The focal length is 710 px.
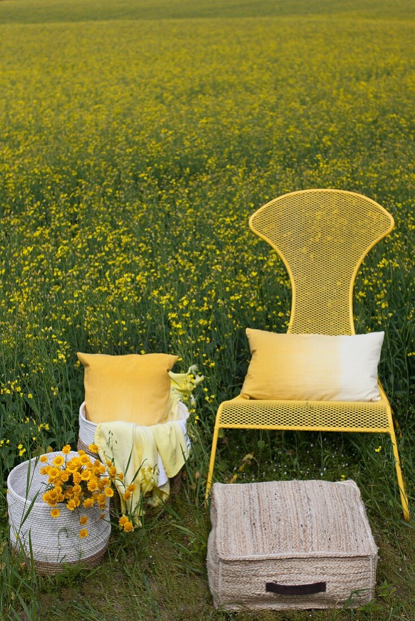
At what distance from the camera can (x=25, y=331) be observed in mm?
3299

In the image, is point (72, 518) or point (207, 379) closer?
point (72, 518)

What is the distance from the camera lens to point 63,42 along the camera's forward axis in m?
9.39

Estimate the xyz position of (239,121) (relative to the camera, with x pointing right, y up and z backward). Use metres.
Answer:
(0.33, 1.98, -7.40)

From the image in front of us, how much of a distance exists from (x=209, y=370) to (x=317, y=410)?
0.75m

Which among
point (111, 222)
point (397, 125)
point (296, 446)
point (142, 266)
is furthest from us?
point (397, 125)

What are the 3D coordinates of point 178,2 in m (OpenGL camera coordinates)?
(-0.35, 3.69, -8.47)

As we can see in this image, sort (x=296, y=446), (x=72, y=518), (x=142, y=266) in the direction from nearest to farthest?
(x=72, y=518)
(x=296, y=446)
(x=142, y=266)

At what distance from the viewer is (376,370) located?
280 cm

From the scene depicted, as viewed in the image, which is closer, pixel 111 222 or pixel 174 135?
pixel 111 222

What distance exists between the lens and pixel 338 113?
7500 millimetres

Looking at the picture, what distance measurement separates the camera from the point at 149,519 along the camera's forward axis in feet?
8.57

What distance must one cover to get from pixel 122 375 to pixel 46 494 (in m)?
0.67

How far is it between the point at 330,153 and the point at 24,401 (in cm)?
426

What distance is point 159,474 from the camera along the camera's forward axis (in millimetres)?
2586

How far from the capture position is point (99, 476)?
231 centimetres

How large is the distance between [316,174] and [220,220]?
144 centimetres

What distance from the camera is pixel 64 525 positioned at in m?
2.27

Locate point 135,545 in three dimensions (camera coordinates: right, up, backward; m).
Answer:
(-0.25, -0.82, -2.46)

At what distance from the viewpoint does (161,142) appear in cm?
692

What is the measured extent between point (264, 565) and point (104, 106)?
22.0 feet

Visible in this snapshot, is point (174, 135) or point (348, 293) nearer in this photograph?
point (348, 293)

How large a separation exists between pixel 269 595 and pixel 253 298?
168 cm
